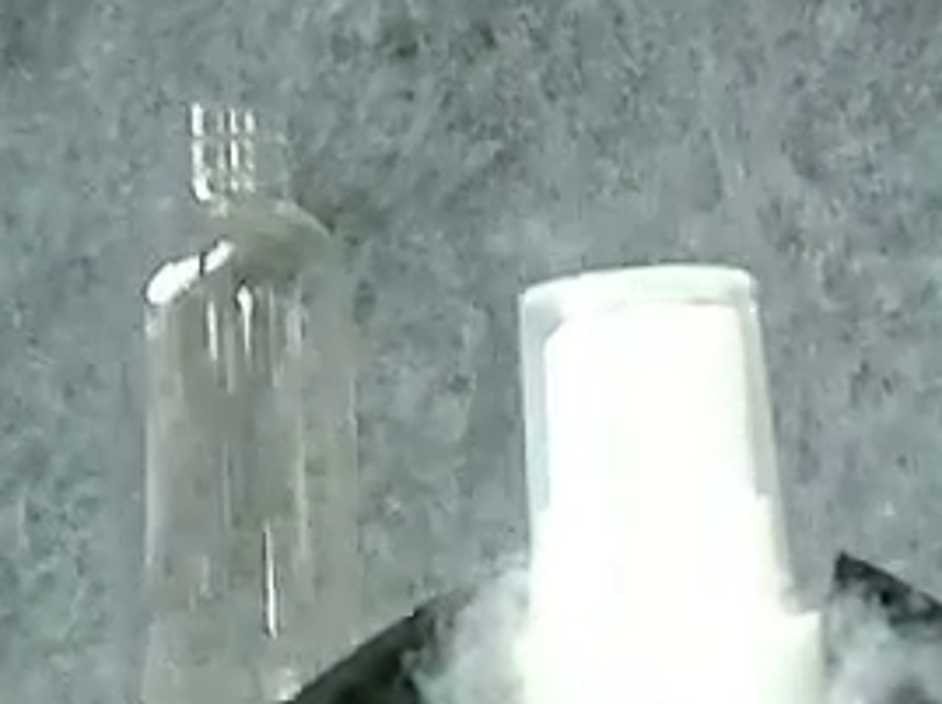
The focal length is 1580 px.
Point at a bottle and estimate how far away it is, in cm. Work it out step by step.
Location: (253, 327)
Edges: (145, 441), (351, 441)
Size in the image = 351 - 145 = 206 px
Actual size ≈ 3.9 cm
Distance from the camera = focal length · actual size / size in the image = 1580 · 3.9 / 206 = 29.9 cm
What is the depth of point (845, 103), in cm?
26.7
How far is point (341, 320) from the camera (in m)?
0.285
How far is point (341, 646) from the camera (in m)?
0.289
